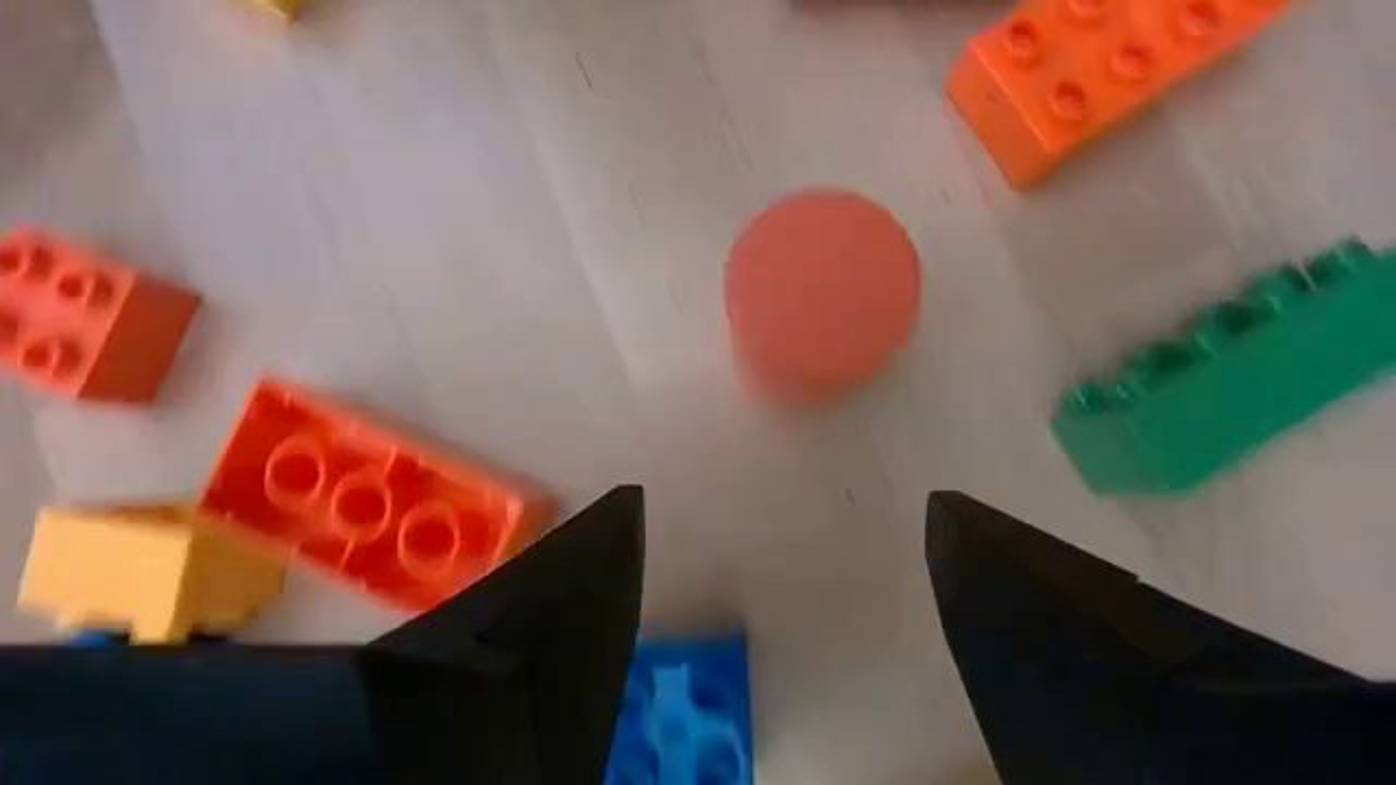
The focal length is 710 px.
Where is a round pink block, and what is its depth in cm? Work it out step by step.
Location: (823, 293)
Endpoints: (725, 298), (919, 298)
Size in pixels = 919 - 725 = 194 px
True size ≈ 2.9 cm
Distance = focal length · true size / size in pixels = 710 · 2.9 / 194 = 10.6 cm
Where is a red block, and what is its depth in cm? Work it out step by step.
Location: (374, 491)
Endpoints: (345, 578), (409, 437)
Size in pixels = √((409 - 345)² + (578 - 437)²) = 155 px
True size ≈ 3.1 cm
Distance = focal length · true size / size in pixels = 710 · 3.1 / 155 = 14.2 cm
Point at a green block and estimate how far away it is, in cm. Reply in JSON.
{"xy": [1233, 373], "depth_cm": 12.6}
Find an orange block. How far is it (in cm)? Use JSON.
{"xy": [1102, 79], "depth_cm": 14.6}
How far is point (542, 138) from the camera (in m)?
0.173
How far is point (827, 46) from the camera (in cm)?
17.1
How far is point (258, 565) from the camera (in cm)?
15.3
